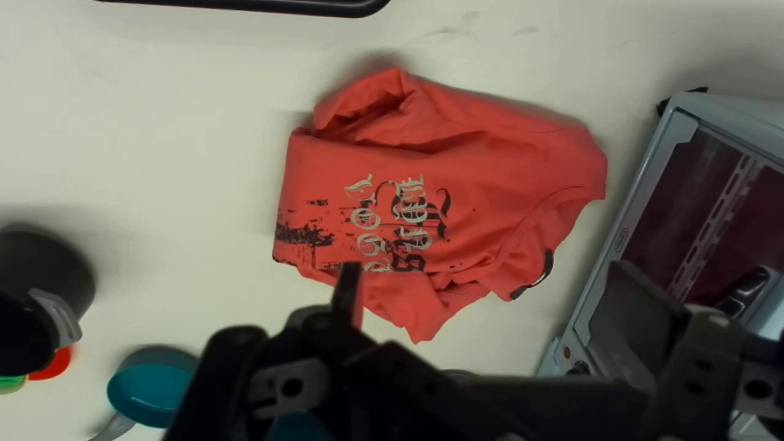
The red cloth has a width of 27 centimetres.
